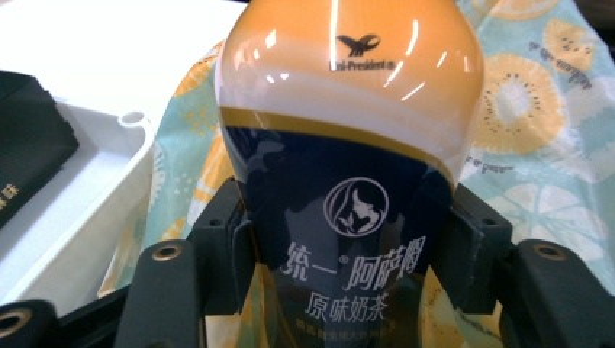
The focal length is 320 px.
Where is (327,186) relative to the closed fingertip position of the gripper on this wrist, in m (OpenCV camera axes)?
(-0.006, -0.005, -0.051)

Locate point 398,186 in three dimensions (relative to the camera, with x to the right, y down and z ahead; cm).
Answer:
(1.8, 0.2, 6.2)

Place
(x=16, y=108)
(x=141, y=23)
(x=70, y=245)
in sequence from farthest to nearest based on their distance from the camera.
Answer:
(x=141, y=23) > (x=16, y=108) > (x=70, y=245)

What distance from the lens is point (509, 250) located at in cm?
7.1

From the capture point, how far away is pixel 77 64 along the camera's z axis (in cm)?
28.3

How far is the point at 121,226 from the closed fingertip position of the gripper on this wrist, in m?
0.115

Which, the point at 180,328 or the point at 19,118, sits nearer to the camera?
the point at 180,328

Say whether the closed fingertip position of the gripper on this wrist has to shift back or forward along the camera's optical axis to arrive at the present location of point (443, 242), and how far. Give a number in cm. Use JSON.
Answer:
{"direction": "back", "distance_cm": 3.0}

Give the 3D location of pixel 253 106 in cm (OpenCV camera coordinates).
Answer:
(-1.1, -1.3, 6.1)

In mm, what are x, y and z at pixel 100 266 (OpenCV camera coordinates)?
(-100, 44, 150)

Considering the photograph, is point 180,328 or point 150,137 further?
point 150,137

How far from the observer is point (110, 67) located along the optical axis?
28.4 centimetres

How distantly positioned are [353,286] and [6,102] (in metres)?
0.198

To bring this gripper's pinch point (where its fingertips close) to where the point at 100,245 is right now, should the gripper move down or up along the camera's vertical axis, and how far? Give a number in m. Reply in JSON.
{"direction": "down", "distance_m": 0.026}

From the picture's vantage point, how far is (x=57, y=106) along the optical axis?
19.1 centimetres

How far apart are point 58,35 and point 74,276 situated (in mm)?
298

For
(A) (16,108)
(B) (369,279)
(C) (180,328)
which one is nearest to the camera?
(C) (180,328)

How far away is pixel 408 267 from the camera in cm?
7.4

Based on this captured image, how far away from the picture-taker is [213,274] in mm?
73

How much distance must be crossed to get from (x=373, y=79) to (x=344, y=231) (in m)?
0.031

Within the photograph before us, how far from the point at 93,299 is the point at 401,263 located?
0.152 m

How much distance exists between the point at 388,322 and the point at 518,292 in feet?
0.098

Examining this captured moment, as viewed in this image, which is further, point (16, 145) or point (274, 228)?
point (16, 145)

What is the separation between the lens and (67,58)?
0.946 feet

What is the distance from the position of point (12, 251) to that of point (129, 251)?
0.209 feet

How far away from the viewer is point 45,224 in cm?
17.4

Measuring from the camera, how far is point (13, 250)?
16.3cm
